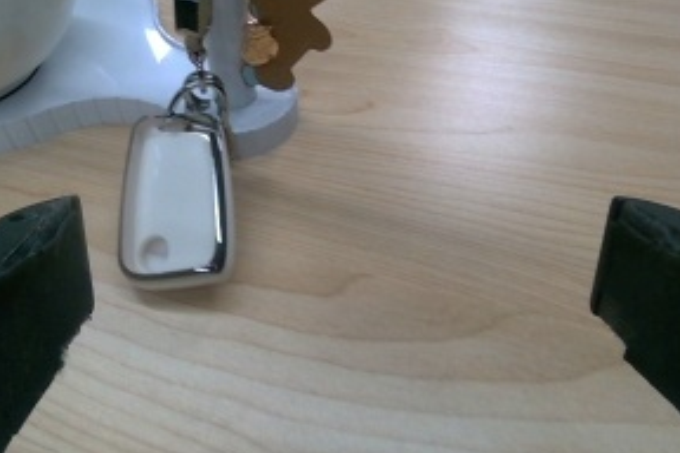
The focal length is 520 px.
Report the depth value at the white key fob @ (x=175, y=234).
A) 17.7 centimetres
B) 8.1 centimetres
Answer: A
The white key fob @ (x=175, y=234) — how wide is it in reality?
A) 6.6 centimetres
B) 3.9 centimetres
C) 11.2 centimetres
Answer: B
